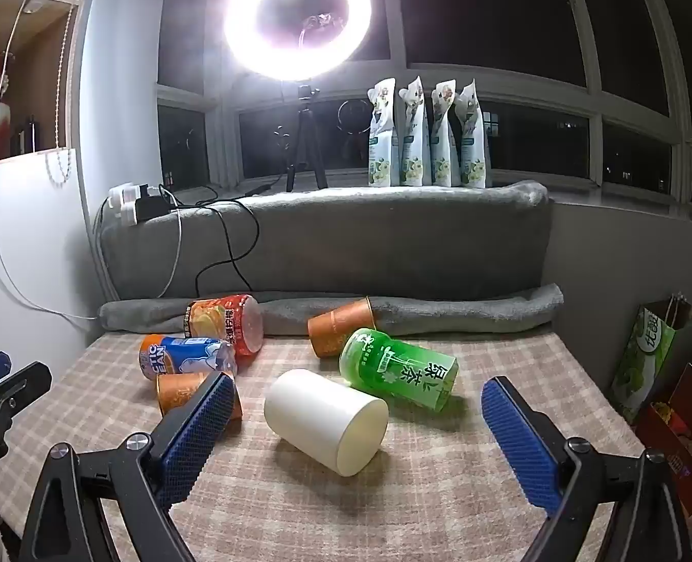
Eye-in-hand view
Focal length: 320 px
The green cup located at [397, 368] lies at roughly 30 cm from the camera.
Between the grey blanket roll located at [404, 309] and the white cup located at [325, 420], the object deeper in the scene is the grey blanket roll.
The distance between the lens and the surface at [414, 524] is 18 cm.
The depth at the surface at [122, 304] is 49 cm.
Of the surface at [399, 312] and the surface at [371, 405], the lower depth value goes to the surface at [371, 405].
Taking depth into account, the surface at [371, 405] and the grey blanket roll located at [404, 309] are 21 cm apart.
The camera sees the surface at [409, 139] at a depth of 57 cm.
